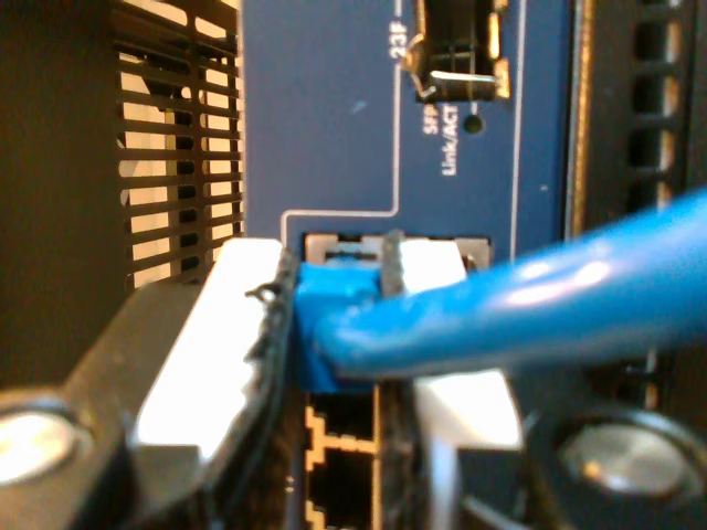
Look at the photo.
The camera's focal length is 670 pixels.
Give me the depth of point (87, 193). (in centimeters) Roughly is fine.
31 cm
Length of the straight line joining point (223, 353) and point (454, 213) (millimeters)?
37 mm
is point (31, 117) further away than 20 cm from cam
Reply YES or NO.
YES
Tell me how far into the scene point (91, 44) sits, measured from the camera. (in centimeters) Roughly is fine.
31 cm
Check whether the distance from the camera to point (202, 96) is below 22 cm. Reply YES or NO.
NO
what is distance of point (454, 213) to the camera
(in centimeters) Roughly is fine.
9 cm
